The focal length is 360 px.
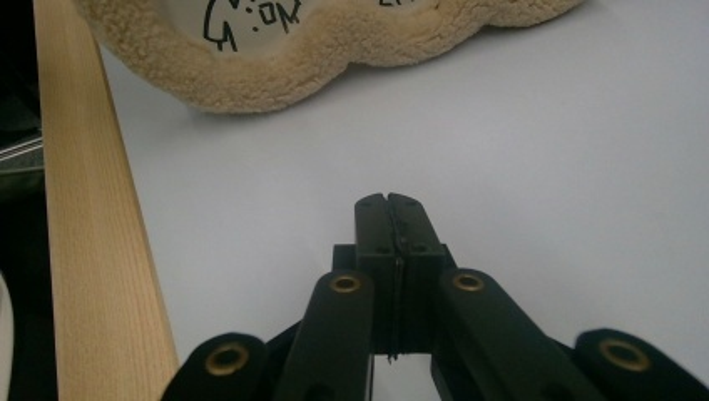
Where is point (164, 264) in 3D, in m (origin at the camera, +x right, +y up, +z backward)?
(-0.079, -0.027, -0.151)

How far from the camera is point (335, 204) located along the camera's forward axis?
16.4cm

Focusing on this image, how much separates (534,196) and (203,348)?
152 mm

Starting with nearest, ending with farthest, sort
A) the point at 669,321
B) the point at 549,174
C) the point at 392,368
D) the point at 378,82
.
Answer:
the point at 392,368, the point at 669,321, the point at 549,174, the point at 378,82

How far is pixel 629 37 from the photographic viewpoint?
21.8 cm

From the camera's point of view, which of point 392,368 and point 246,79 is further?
point 246,79

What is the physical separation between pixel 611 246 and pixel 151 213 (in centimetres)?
20.0

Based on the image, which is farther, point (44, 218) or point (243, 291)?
point (44, 218)

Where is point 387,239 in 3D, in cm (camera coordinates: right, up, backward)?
(0.8, -0.9, -8.4)

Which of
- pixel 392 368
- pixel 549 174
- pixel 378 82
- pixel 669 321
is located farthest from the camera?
pixel 378 82

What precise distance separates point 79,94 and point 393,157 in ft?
0.695

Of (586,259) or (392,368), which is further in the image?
(586,259)

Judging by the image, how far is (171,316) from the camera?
140 mm

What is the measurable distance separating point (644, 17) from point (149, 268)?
0.322 m

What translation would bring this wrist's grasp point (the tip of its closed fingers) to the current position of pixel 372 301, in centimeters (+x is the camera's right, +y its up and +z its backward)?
(-0.5, -1.2, 4.6)

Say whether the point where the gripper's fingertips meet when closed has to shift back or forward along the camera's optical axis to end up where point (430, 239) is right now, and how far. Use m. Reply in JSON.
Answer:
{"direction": "back", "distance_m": 0.029}

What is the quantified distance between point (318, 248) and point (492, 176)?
0.087 meters

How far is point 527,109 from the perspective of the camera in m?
0.191

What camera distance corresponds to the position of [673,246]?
149 millimetres

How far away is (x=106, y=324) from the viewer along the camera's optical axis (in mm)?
158

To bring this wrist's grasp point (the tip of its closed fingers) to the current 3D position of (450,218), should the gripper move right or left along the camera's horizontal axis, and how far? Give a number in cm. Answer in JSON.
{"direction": "right", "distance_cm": 3.3}

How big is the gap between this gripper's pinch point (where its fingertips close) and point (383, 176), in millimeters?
62

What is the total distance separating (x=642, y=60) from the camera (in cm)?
20.7

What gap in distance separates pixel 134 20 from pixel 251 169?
0.078 metres

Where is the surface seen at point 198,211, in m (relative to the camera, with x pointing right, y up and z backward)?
(-0.070, -0.005, -0.164)

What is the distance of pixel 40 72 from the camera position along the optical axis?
0.250 meters

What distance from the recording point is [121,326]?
6.20 inches
